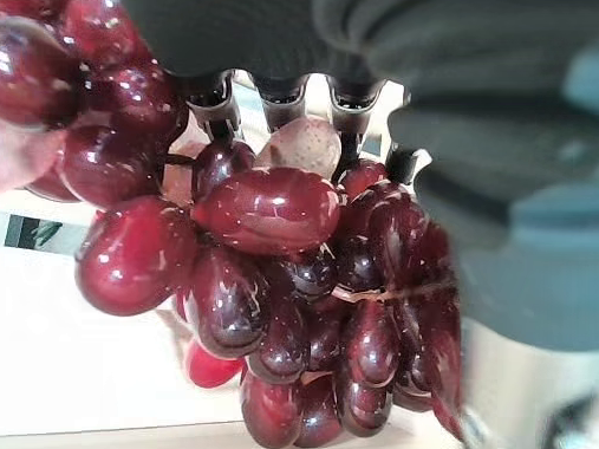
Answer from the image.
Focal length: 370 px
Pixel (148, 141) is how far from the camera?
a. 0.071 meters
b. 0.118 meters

b. 0.118 meters

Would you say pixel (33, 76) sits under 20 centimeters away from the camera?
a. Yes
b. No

a. Yes

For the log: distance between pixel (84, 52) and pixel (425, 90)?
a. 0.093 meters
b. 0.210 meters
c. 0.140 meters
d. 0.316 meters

a. 0.093 meters

